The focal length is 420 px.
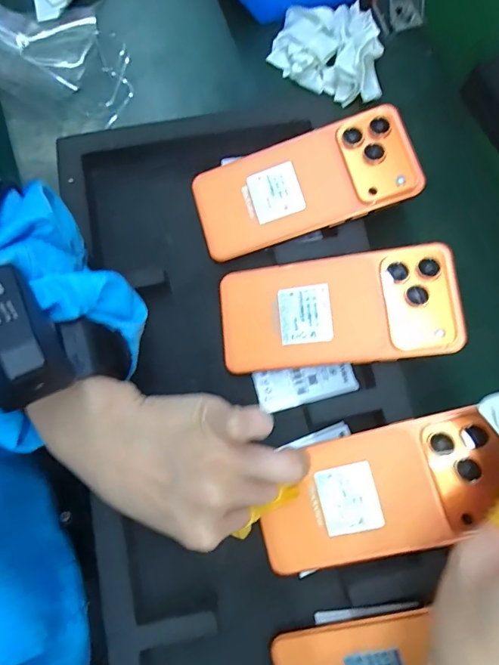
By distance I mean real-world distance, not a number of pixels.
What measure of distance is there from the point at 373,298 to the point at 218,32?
305 mm

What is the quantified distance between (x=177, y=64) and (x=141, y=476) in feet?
1.274

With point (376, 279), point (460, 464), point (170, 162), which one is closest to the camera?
point (460, 464)

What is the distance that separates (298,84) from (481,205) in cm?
19.2

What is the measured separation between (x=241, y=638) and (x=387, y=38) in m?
0.499

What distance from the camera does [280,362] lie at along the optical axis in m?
0.304

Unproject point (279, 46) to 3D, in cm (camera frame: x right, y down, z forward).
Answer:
(2.6, -25.3, 37.4)

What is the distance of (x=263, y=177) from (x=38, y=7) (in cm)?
27.0

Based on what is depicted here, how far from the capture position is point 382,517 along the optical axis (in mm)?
273

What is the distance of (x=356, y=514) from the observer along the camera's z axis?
0.906 feet

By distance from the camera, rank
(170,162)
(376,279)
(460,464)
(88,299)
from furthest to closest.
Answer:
(170,162) → (376,279) → (460,464) → (88,299)

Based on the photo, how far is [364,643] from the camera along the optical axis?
26.2cm

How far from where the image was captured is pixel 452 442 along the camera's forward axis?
10.50 inches

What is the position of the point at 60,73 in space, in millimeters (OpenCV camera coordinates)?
(-170, -232, 380)

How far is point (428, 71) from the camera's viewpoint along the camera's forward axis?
14.76 inches

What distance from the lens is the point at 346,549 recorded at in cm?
27.4

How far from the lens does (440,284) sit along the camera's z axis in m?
0.286

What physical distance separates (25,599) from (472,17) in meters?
0.552

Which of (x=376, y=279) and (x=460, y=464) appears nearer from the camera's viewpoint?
(x=460, y=464)

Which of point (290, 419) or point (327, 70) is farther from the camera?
point (327, 70)

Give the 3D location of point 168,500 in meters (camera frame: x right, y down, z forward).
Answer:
(-0.041, 0.085, 0.214)

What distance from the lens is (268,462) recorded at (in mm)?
218

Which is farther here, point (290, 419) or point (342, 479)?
point (290, 419)
